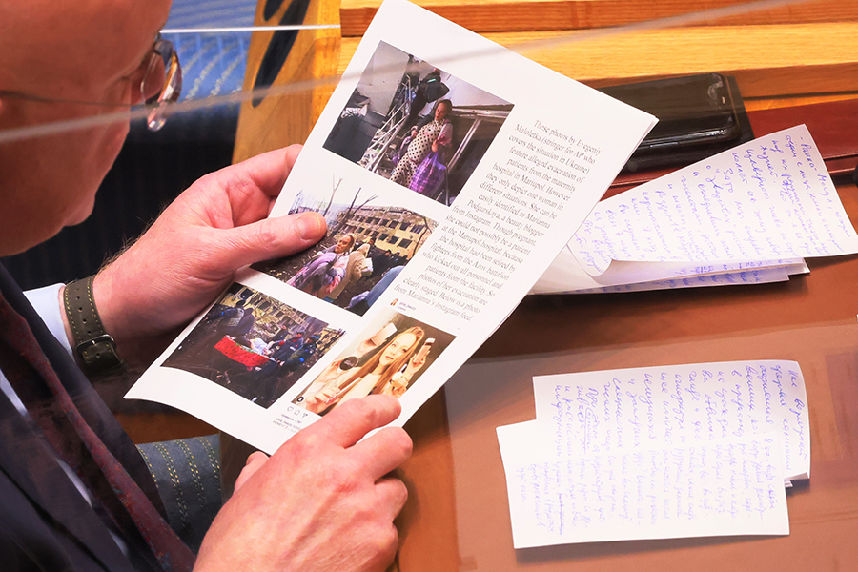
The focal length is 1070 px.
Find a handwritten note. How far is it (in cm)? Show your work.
Position in the image: (643, 491)
Opposite edges: (509, 494), (784, 491)
Size in the image = sqrt((784 - 509)^2 + (494 - 491)^2) = 275 px
True size ≈ 16.8 cm
Depth = focal length * true size / size in the image = 1070 * 16.8 / 275 = 65.4 cm
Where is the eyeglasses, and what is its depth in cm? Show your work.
Position in the image: (161, 82)
Opposite edges: (154, 131), (166, 40)
Size in the image = sqrt((166 - 154)^2 + (131 - 40)^2) = 92 px
True size ≈ 4.9 cm
Depth = focal length * true size / size in the image = 1070 * 4.9 / 92 = 57.0 cm
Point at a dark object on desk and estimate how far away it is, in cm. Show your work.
Position in the image: (685, 117)
Opposite edges: (603, 92), (745, 113)
Size in the image = sqrt((745 - 603)^2 + (113 - 92)^2) = 144 px
True size ≈ 10.8 cm
Depth = focal length * true size / size in the image = 1070 * 10.8 / 144 = 80.2 cm
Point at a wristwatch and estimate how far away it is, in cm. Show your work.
Position in the image: (89, 329)
Opposite edges: (72, 282), (103, 371)
Size in the image = sqrt((103 - 72)^2 + (371 - 282)^2) = 94 px
True size ≈ 6.3 cm
Depth = focal length * true size / size in the image = 1070 * 6.3 / 94 = 71.7 cm
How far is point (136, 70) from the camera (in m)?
0.56
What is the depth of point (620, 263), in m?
0.76
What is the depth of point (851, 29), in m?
0.79
